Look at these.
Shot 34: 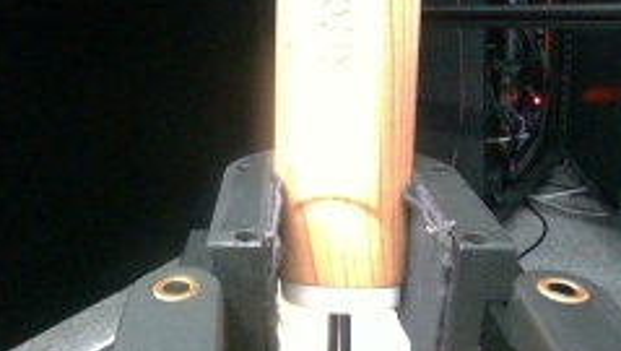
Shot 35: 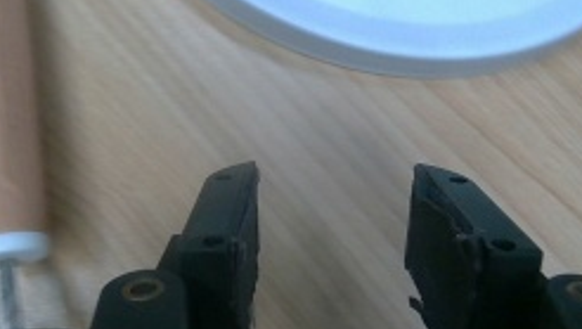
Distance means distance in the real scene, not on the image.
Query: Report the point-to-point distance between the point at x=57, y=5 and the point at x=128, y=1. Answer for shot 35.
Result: 0.02 m
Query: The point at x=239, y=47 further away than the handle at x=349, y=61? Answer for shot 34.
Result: yes
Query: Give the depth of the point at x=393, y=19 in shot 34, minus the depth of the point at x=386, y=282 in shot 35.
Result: -0.05 m
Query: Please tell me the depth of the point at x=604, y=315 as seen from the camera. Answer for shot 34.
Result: 0.07 m
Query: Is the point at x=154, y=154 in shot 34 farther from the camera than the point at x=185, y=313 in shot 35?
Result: yes
